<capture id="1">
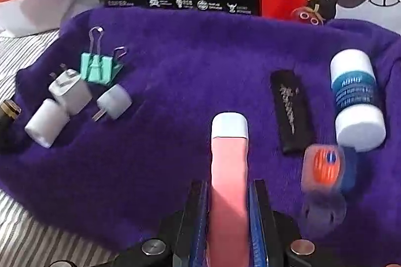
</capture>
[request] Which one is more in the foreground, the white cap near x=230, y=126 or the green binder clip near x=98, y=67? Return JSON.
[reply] {"value": "white cap"}
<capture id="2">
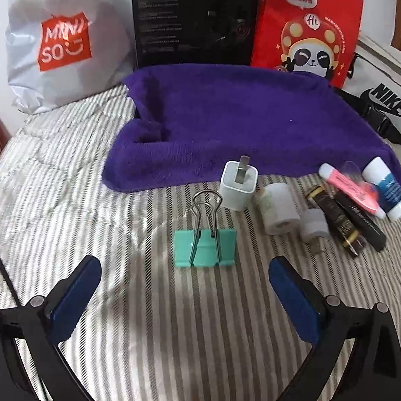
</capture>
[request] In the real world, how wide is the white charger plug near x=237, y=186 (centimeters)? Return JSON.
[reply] {"value_cm": 2.7}
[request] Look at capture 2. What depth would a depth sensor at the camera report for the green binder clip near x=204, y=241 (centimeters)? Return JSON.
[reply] {"value_cm": 13.5}
